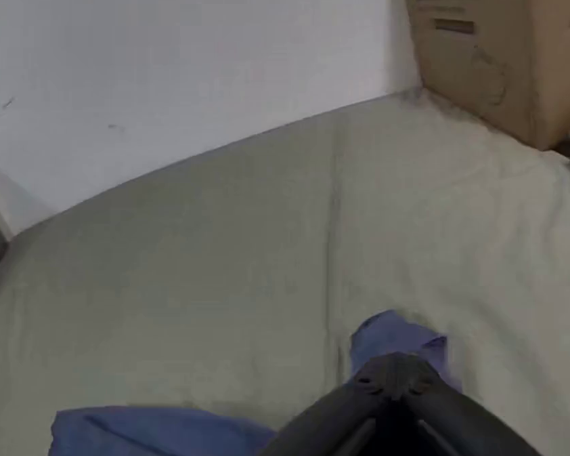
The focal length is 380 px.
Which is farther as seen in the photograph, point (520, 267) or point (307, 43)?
point (307, 43)

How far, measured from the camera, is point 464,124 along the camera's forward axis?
28.97 inches

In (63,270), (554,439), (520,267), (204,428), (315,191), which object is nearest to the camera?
(554,439)

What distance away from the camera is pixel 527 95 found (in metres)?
0.542

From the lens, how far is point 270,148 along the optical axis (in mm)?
970

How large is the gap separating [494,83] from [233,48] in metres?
0.701

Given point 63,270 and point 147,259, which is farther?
point 63,270

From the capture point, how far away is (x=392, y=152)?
2.378ft

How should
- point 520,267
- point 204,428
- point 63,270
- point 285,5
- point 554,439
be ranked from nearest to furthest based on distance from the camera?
point 554,439
point 204,428
point 520,267
point 63,270
point 285,5

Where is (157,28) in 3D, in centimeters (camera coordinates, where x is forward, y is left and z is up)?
(95.8, 38.3, 52.8)

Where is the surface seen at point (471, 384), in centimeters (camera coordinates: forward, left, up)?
(29.2, -15.5, -14.2)

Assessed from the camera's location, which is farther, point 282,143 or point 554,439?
point 282,143

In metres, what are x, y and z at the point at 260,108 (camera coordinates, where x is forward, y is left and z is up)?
(1.090, 0.079, 0.342)

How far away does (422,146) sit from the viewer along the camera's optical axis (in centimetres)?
70.3

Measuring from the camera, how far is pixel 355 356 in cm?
36.4

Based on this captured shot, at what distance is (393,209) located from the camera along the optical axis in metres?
0.557

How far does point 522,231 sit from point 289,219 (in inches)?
14.17

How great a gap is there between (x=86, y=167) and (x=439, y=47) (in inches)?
42.77

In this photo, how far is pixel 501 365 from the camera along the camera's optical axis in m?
0.293

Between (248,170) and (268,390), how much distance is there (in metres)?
0.593

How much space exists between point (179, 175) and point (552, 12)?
927 mm

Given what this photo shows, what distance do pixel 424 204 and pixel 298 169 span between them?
32.0 cm

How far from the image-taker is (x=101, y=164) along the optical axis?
1.134 meters
